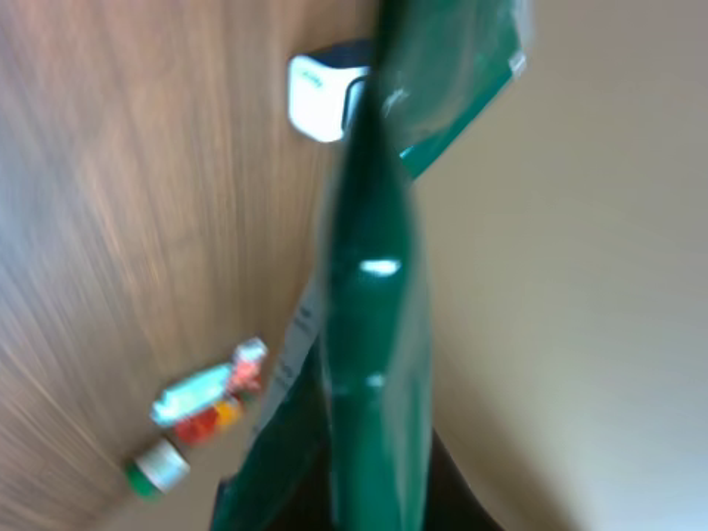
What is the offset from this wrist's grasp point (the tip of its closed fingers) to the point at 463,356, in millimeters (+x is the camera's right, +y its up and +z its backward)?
(186, -123, -722)

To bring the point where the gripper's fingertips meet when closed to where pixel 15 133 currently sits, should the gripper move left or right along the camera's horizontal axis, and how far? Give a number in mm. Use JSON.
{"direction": "left", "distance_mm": 249}

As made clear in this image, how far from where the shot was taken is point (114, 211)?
464 mm

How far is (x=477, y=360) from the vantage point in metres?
0.795

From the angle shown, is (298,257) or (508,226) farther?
(298,257)

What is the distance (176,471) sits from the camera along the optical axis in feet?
2.730

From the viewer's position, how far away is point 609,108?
43.5 cm

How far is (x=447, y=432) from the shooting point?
39.52 inches

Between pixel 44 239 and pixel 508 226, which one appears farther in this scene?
pixel 508 226

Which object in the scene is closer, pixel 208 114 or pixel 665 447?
pixel 208 114

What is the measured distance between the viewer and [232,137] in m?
0.512

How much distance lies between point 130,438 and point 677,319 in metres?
0.774

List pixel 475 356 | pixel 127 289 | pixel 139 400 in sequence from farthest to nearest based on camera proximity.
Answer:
1. pixel 475 356
2. pixel 139 400
3. pixel 127 289

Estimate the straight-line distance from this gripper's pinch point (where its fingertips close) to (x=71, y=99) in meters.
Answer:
0.383

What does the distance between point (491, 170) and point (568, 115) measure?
122mm

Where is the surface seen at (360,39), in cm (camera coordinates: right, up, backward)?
(0.8, 26.0, -54.9)

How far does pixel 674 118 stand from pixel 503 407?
0.553m

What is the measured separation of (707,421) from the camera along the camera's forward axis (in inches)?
20.47

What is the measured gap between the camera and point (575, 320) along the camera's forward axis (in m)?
0.592

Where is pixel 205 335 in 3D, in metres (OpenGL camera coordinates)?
(-0.221, -0.105, -0.728)

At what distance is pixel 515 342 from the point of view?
70.1 cm

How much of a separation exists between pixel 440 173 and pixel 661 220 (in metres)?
0.279

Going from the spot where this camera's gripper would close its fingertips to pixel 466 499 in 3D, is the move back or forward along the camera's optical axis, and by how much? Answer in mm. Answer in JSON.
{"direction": "back", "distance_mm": 35}

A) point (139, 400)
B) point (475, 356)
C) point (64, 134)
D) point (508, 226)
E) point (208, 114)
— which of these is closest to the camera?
point (64, 134)

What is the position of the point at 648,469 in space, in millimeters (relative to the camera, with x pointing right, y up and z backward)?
(403, -280, -626)

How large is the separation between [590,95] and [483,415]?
60.9 cm

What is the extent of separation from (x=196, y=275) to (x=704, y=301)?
1.878 ft
